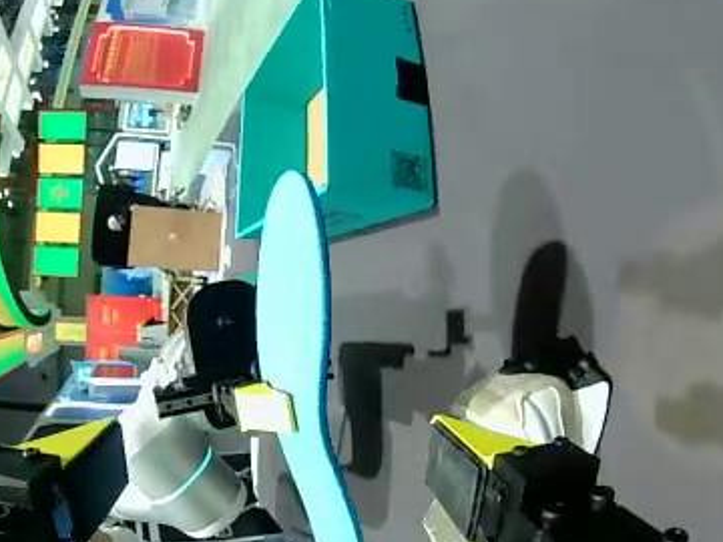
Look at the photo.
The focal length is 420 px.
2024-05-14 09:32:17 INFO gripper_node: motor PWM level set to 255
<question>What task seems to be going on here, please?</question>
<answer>A robot gripper seems to be handling a flat, light blue item near an open box.</answer>
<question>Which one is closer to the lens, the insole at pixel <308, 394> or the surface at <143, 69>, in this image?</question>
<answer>The insole at pixel <308, 394></answer>
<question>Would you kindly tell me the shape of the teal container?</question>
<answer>Rectangular, like an open box</answer>
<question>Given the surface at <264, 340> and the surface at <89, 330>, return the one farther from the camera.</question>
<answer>The surface at <89, 330></answer>
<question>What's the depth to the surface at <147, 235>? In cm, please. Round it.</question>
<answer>462 cm</answer>
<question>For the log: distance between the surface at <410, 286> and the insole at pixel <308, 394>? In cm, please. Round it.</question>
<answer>33 cm</answer>
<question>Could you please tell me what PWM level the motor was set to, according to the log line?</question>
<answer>255</answer>
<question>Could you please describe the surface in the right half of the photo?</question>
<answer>It is a plain, smooth grey surface with some shadows on it.</answer>
